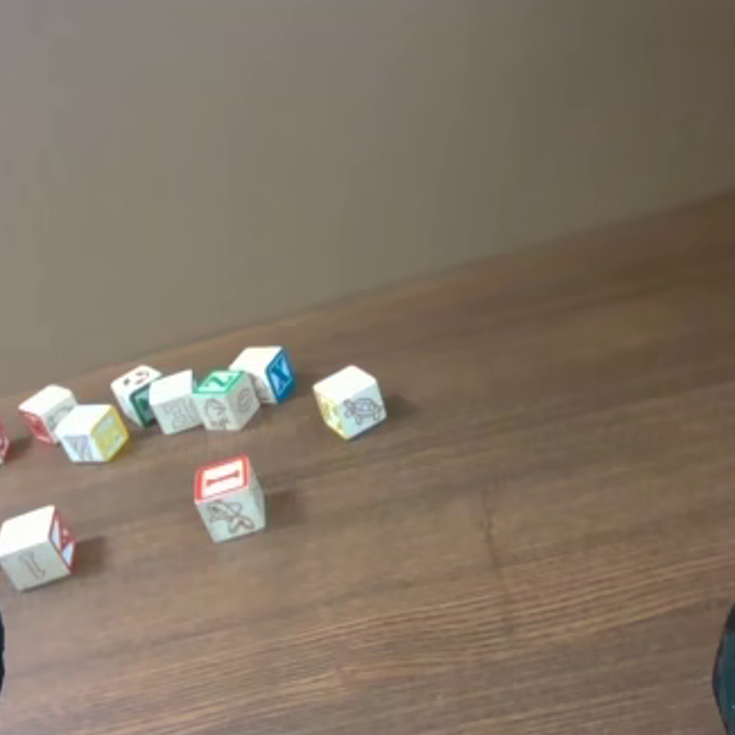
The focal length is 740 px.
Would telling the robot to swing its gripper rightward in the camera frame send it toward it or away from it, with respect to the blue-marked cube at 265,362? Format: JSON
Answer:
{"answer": "away from it"}
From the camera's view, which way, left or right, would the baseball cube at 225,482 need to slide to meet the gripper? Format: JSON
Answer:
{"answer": "right"}
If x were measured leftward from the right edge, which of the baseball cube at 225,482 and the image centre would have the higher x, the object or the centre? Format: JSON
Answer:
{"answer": "the object"}
